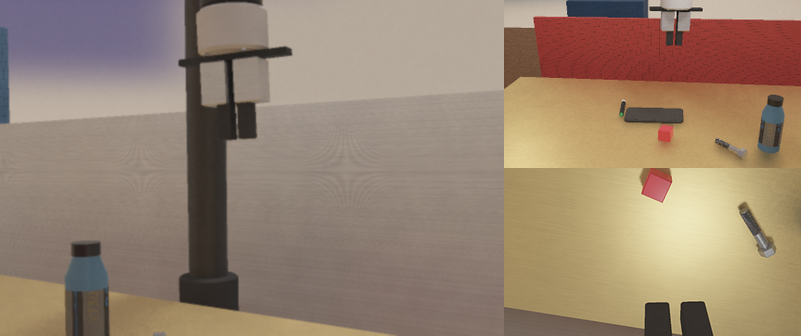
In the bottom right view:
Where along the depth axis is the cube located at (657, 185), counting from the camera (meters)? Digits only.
0.300
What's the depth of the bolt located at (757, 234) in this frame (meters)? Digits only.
0.338
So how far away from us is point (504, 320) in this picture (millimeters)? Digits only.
741
